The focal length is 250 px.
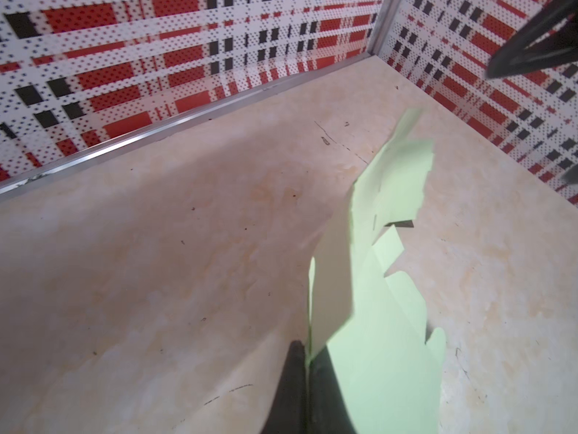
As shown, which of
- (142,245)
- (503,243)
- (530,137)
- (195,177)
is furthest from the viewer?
(530,137)

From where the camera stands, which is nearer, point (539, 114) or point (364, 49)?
point (539, 114)

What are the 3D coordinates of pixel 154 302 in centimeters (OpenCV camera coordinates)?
(-14.9, 8.9, 29.0)

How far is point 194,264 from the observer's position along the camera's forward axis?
12.49 inches

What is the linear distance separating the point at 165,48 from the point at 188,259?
0.302m

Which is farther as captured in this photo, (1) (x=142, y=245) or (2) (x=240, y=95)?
(2) (x=240, y=95)

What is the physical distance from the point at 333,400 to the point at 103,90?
464 millimetres

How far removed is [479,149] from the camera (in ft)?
1.787

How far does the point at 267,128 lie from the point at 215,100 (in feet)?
0.425

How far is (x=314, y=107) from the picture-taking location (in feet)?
1.684

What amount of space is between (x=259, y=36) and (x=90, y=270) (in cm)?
45.7

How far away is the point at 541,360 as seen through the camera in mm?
324

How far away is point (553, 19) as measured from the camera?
0.118m

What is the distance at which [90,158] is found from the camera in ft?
1.237

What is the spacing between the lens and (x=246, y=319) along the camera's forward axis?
11.62 inches

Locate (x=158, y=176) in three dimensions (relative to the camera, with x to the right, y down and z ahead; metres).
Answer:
(-0.186, -0.055, 0.371)

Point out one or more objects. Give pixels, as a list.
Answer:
- paper box (380, 340)

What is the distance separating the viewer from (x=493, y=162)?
0.531 metres
